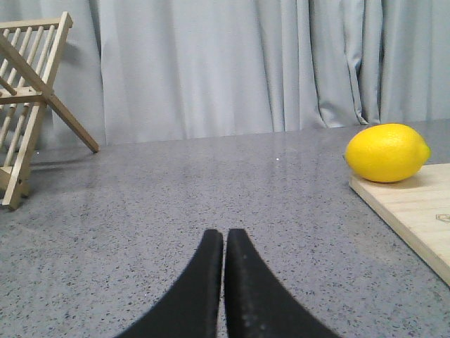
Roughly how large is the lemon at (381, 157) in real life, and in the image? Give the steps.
Actual size ~ 7.4 cm
Edges: (362, 177), (411, 128)
Size in pixels = sqrt((411 - 362)**2 + (177 - 128)**2) = 69 px
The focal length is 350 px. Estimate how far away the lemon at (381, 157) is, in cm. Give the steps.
Depth = focal length * actual size / size in pixels = 350 * 7.4 / 69 = 37.5 cm
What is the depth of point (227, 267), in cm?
10.3
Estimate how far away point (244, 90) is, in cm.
75.8
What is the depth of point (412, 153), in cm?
36.7
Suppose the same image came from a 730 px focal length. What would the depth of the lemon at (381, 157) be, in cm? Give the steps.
Depth = focal length * actual size / size in pixels = 730 * 7.4 / 69 = 78.3 cm
